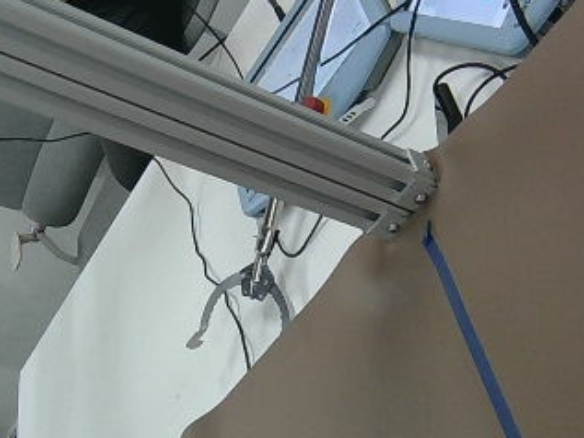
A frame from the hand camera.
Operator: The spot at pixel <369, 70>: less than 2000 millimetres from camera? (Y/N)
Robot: Y
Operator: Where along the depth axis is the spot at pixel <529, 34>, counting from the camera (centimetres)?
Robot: Roughly 61.3 centimetres.
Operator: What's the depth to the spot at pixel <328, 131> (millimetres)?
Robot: I'd estimate 583 millimetres.
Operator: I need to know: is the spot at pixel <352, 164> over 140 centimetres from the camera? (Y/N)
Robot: N
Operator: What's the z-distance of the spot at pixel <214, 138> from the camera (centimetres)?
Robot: The spot at pixel <214, 138> sits about 55.2 centimetres away.
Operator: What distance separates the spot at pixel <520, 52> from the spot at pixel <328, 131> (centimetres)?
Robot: ~23.3 centimetres
